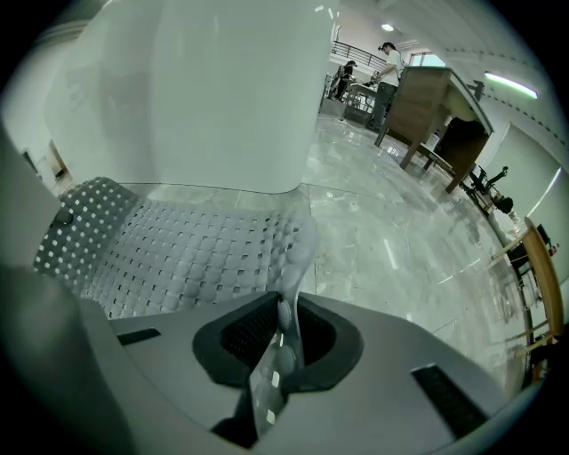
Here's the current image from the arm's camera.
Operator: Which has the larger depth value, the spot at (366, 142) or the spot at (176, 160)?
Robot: The spot at (366, 142).
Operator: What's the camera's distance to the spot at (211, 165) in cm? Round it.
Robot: 28 cm.
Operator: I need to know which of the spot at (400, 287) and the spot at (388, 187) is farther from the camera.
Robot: The spot at (388, 187).
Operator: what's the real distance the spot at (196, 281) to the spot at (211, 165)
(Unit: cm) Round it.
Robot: 25 cm.
